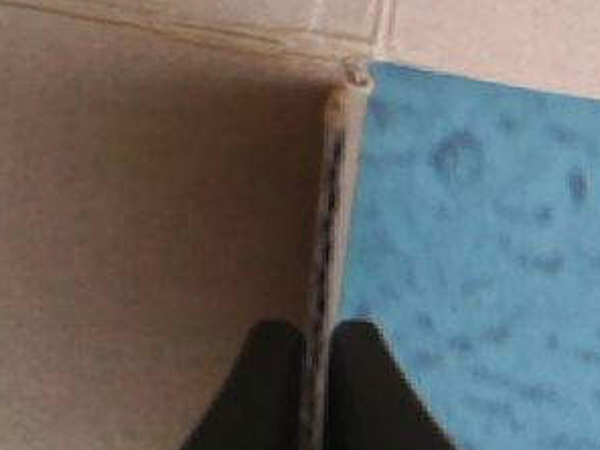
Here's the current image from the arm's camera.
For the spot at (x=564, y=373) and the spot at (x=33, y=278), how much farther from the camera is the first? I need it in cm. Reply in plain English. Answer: Roughly 3.3cm.
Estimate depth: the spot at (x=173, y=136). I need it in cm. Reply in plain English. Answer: 16.1cm or so.
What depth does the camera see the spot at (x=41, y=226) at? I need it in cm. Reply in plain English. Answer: Estimated at 15.8cm.
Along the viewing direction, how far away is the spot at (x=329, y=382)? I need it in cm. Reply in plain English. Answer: Its depth is about 10.6cm.
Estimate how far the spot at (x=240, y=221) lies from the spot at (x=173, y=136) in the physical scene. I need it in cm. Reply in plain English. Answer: Roughly 1.8cm in a straight line.
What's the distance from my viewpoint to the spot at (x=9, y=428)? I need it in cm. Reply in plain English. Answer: Close to 16.4cm.
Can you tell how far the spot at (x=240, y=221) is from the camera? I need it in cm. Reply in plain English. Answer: Its depth is about 16.7cm.
